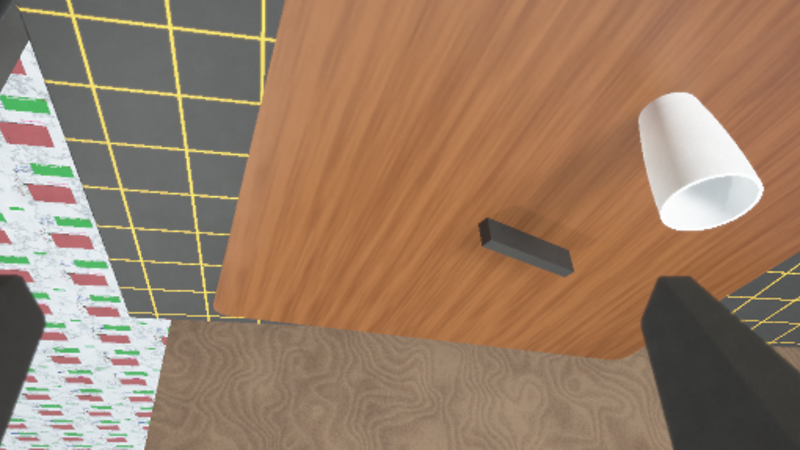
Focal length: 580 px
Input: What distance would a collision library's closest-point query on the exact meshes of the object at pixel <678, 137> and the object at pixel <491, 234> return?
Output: 10.4 cm.
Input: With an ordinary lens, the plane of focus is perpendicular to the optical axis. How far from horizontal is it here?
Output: 55°.
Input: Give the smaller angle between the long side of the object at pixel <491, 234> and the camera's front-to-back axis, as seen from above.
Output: 53°.
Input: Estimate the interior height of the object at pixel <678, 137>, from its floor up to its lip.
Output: 5.7 cm.
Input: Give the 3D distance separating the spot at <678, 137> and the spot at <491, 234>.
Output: 13.2 cm.
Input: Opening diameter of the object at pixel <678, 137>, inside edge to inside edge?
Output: 4.2 cm.
